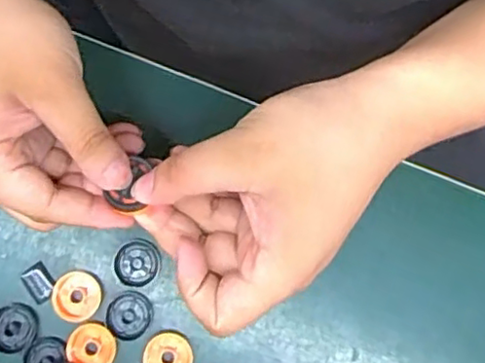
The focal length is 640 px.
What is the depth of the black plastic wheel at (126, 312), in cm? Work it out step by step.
Edge pixels: (129, 291), (129, 341)
Real span: about 2.7 cm
Span in pixels = 341 - 291 = 50 px
Depth = focal length * real span / span in pixels = 640 * 2.7 / 50 = 34.6 cm
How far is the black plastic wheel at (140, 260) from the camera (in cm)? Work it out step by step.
Edge pixels: (137, 239), (137, 288)
Real span: about 2.7 cm
Span in pixels = 288 - 239 = 49 px
Depth = focal length * real span / span in pixels = 640 * 2.7 / 49 = 35.3 cm
